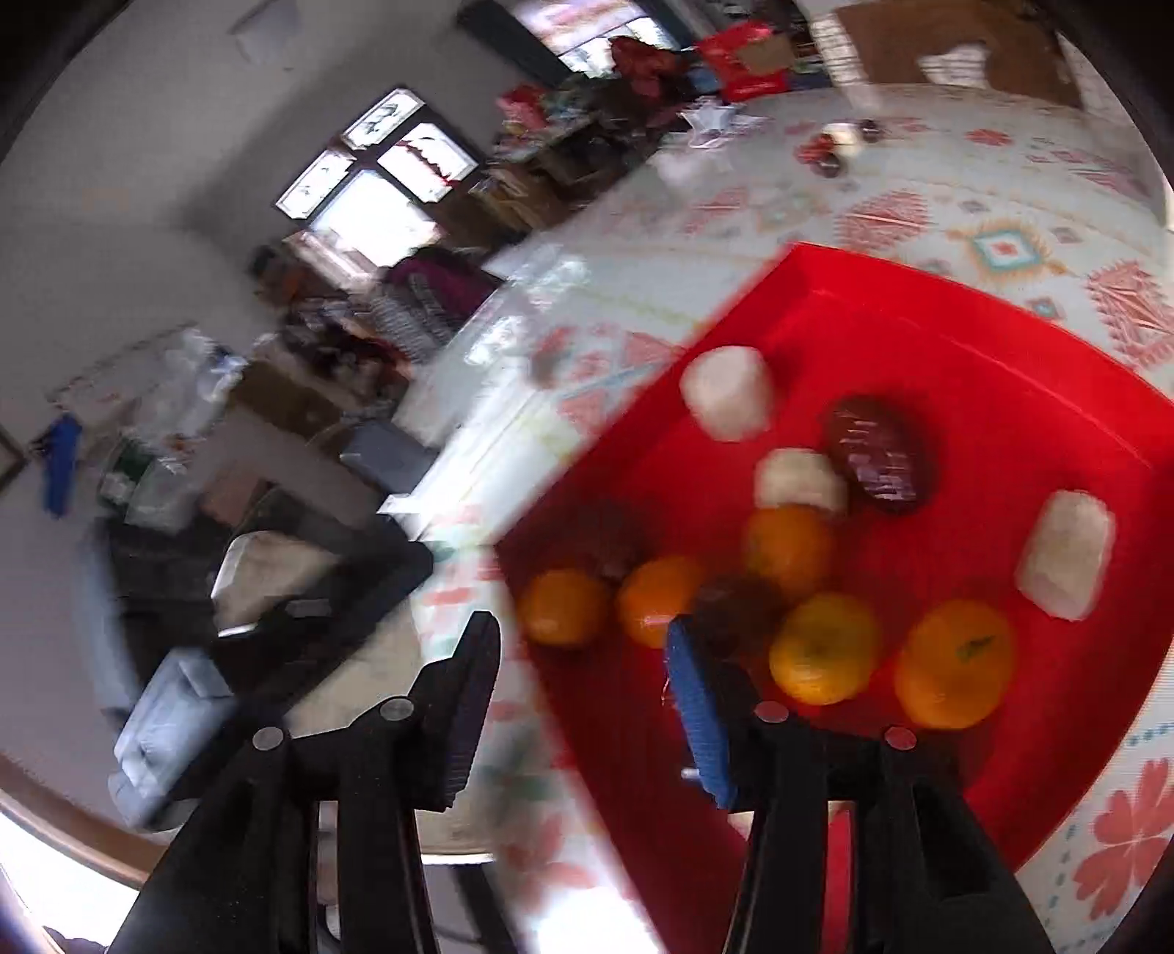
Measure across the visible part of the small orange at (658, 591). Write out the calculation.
True size ≈ 3.4 cm
Edge pixels: (629, 636), (682, 556)
Size in pixels = sqrt((682 - 629)^2 + (636 - 556)^2) = 96 px
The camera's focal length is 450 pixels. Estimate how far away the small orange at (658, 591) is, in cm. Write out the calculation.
Distance = focal length * true size / size in pixels = 450 * 3.4 / 96 = 15.9 cm
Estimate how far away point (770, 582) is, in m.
0.13
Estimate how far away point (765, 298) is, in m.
0.20
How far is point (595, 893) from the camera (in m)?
0.13
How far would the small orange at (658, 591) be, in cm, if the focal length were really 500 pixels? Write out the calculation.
Distance = focal length * true size / size in pixels = 500 * 3.4 / 96 = 17.7 cm
